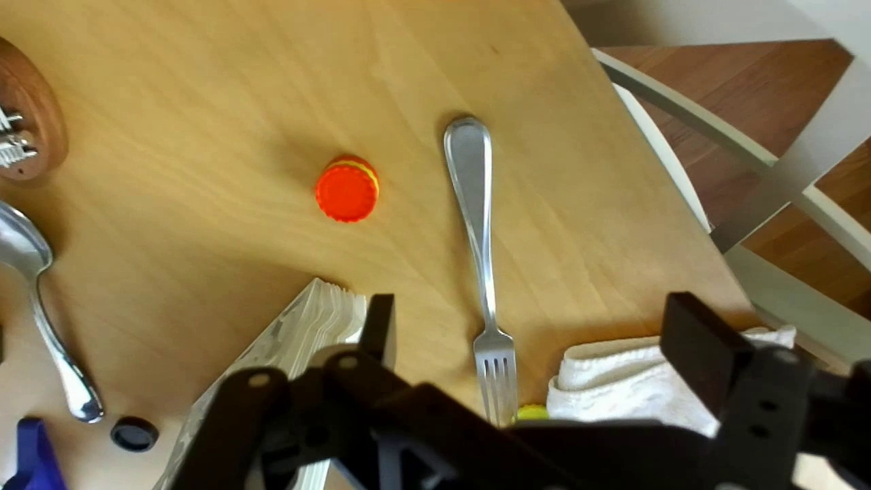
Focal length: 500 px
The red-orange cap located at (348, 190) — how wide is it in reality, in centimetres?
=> About 3.3 cm, judging by the image.
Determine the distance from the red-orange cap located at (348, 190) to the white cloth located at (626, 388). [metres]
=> Around 0.213 m, point to point.
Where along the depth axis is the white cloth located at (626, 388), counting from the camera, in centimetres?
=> Somewhere near 31.9 cm.
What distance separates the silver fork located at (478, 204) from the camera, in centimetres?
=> It's 27.3 cm away.
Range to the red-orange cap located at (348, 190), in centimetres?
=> Somewhere near 26.0 cm.
